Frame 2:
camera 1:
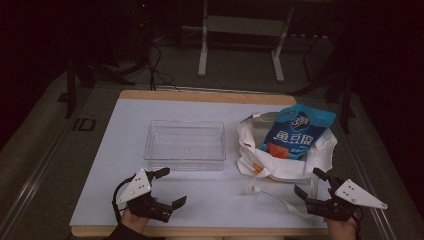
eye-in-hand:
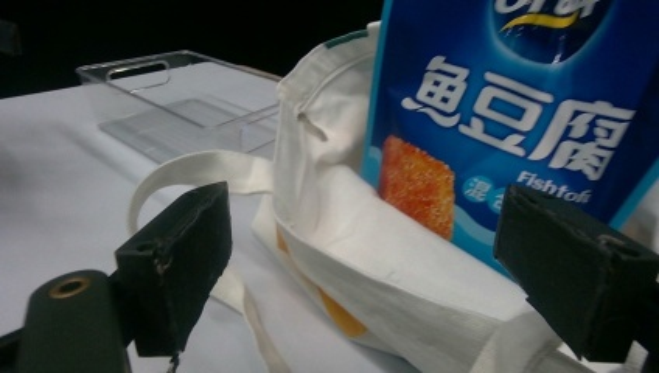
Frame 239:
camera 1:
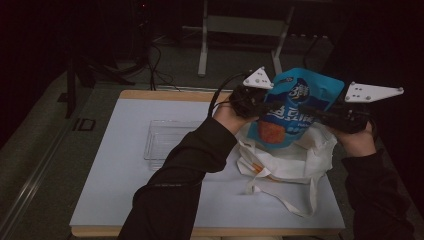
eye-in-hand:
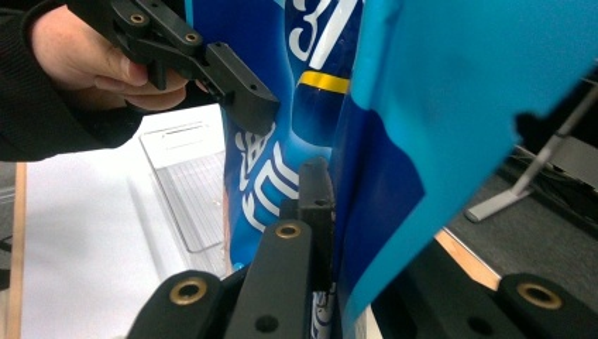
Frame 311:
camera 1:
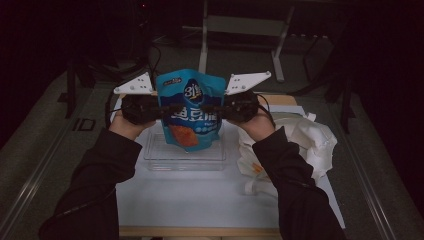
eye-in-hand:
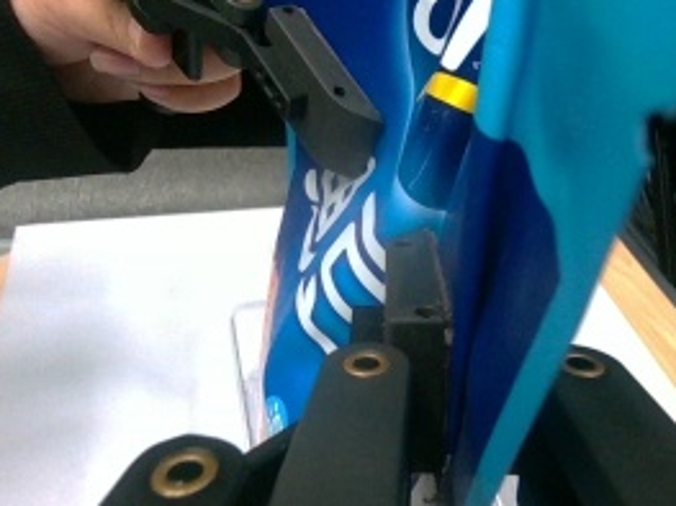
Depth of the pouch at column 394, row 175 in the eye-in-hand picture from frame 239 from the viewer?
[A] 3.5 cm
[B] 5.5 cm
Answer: [B] 5.5 cm
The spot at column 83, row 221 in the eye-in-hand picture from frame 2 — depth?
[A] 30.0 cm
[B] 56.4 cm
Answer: [A] 30.0 cm
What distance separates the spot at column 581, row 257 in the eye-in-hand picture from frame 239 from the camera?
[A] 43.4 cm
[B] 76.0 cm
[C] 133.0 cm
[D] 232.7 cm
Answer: [C] 133.0 cm
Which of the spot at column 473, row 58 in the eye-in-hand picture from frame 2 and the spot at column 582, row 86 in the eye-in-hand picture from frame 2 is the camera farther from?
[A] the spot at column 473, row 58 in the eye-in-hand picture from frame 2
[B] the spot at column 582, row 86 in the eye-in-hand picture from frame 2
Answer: [A] the spot at column 473, row 58 in the eye-in-hand picture from frame 2
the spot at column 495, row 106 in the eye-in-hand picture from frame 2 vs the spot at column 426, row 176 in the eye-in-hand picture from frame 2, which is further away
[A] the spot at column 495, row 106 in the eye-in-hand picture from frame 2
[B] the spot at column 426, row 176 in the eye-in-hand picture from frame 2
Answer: [B] the spot at column 426, row 176 in the eye-in-hand picture from frame 2
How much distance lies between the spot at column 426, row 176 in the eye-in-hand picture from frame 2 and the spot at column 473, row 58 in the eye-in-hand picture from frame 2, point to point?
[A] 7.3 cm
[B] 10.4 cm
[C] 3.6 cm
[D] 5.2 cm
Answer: [A] 7.3 cm
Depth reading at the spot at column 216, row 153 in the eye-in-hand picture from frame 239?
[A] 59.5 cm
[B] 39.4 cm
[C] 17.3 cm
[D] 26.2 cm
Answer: [A] 59.5 cm
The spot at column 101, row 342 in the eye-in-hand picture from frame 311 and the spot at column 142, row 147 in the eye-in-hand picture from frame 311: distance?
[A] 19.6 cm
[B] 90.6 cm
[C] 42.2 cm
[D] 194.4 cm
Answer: [A] 19.6 cm
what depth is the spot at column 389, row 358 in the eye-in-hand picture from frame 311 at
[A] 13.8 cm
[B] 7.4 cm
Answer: [B] 7.4 cm
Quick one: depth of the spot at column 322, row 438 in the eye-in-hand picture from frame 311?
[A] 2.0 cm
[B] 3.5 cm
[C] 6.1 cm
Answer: [C] 6.1 cm
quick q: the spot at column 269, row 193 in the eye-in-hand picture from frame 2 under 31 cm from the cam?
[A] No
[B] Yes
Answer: [B] Yes
